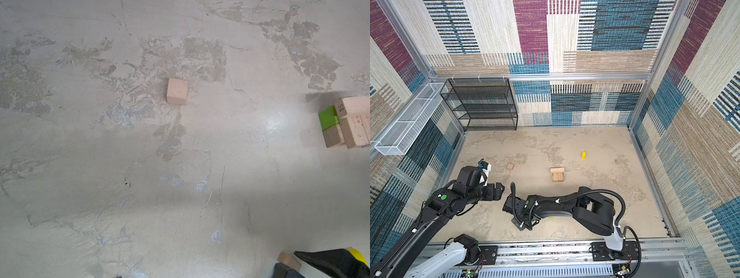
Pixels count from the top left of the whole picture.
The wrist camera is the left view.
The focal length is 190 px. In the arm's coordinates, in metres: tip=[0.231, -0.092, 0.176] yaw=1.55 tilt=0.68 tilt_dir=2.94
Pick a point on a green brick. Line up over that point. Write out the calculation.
Green brick: at (327, 117)
Going straight down, the gripper lands at: (187, 229)
Offset right in the image ≈ 0.231 m
Offset up in the image ≈ 0.162 m
Image right, in the arm's axes = (cos(yaw), sin(yaw)) = (cos(1.55), sin(1.55)) = (0.021, 1.000)
Image up, in the arm's axes = (-sin(yaw), cos(yaw)) = (-1.000, 0.021)
Move = offset right × image right + offset up × image up = 0.231 × (0.021, 1.000) + 0.162 × (-1.000, 0.021) = (-0.157, 0.234) m
Goal = tip + move = (0.231, -0.092) + (-0.157, 0.234) = (0.074, 0.142) m
Distance to move = √((-0.157)² + 0.234²) = 0.282 m
Lined up already (within 0.02 m)? 0.282 ≥ 0.02, so no
